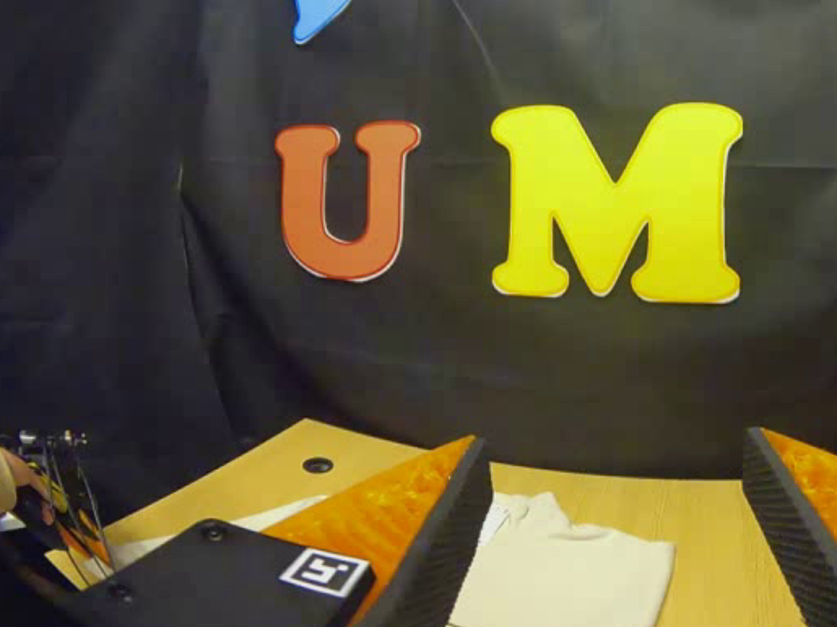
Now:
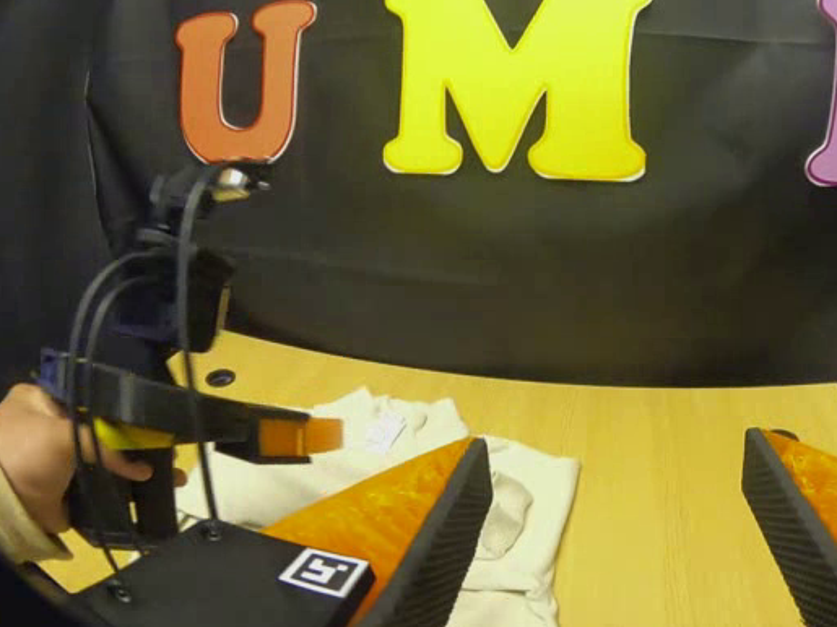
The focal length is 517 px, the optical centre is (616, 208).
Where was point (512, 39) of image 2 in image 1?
[615, 174]
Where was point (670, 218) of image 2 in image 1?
[761, 331]
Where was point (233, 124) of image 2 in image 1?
[338, 237]
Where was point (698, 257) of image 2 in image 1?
[788, 365]
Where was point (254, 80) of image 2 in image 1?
[359, 196]
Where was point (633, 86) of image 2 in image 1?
[727, 217]
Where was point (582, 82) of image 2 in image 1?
[681, 213]
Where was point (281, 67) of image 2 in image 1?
[387, 186]
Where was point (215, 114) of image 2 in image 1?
[319, 226]
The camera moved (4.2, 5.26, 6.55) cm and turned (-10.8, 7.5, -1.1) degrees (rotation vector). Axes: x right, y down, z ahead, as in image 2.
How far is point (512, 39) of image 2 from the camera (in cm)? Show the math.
Match in image 1: (615, 174)
Lens distortion: too large to triangulate
Depth ~ 63.3 cm
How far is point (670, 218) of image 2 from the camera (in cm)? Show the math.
Match in image 1: (761, 331)
Lens distortion: too large to triangulate
Depth ~ 69.1 cm
